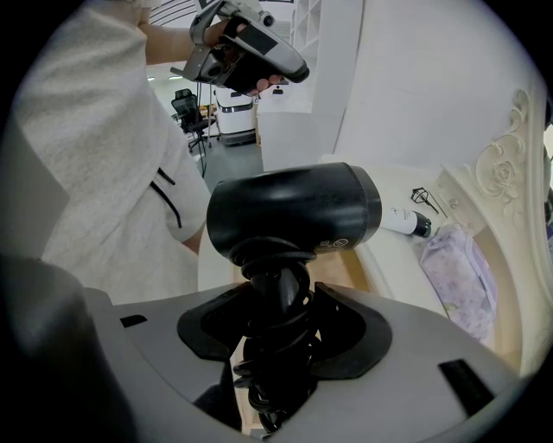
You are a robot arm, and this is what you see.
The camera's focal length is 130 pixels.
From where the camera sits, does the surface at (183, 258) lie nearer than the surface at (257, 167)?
Yes.
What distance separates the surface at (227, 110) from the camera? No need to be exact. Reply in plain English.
Looks like 65 inches.
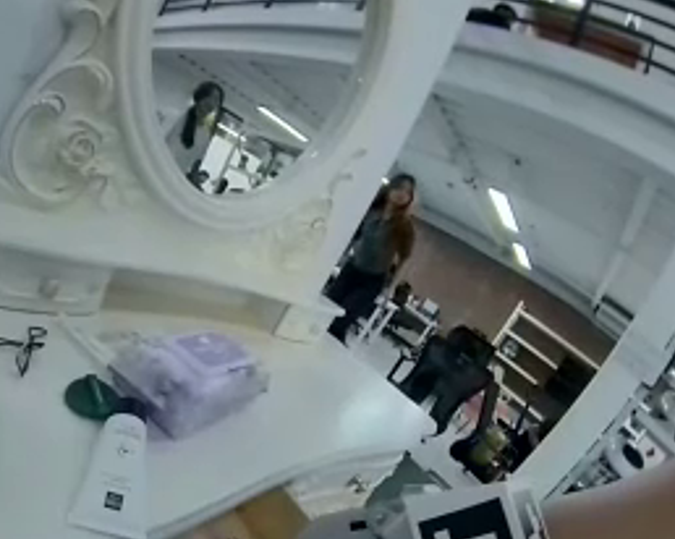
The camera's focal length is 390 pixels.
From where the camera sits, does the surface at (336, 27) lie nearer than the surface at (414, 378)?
No.
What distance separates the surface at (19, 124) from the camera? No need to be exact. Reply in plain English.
Looks like 14 inches.
